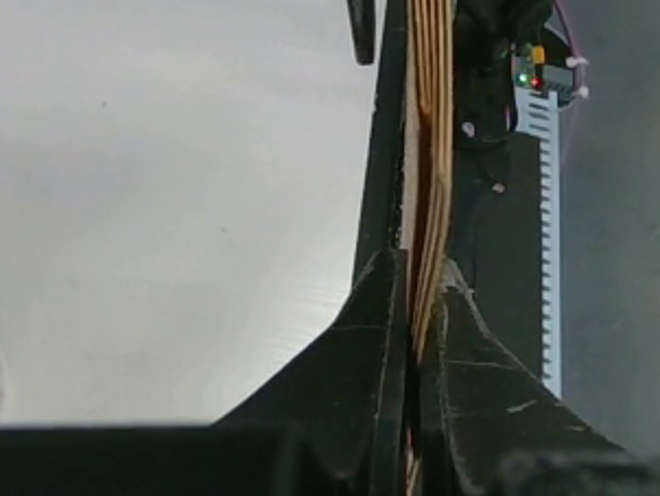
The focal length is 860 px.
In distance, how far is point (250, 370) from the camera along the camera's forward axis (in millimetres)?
567

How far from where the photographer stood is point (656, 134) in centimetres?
71.4

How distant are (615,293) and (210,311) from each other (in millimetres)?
303

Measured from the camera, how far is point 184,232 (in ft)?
1.949

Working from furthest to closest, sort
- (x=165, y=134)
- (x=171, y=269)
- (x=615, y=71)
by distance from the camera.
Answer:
(x=615, y=71), (x=165, y=134), (x=171, y=269)

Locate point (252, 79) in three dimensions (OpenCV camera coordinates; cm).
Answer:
(-5.9, -12.9, 65.2)

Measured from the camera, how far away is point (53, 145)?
598 mm

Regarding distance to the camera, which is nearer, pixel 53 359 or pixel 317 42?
pixel 53 359

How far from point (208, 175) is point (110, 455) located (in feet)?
1.924

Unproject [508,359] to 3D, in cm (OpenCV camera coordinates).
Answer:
(2.0, 1.3, 9.7)

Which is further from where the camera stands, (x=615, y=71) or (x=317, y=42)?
(x=615, y=71)

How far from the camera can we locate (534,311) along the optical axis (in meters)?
0.620

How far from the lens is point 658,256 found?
0.664 m

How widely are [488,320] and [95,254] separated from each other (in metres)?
0.272

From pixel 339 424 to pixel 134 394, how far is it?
1.595ft

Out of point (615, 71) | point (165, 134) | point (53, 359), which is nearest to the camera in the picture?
point (53, 359)

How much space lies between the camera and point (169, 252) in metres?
0.586

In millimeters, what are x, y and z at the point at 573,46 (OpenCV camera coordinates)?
(215, -178, 729)

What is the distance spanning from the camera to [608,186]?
681mm

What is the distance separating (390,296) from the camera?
4.83 inches

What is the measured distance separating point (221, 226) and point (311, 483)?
564mm

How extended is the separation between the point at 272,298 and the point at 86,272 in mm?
121

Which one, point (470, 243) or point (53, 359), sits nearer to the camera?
point (53, 359)
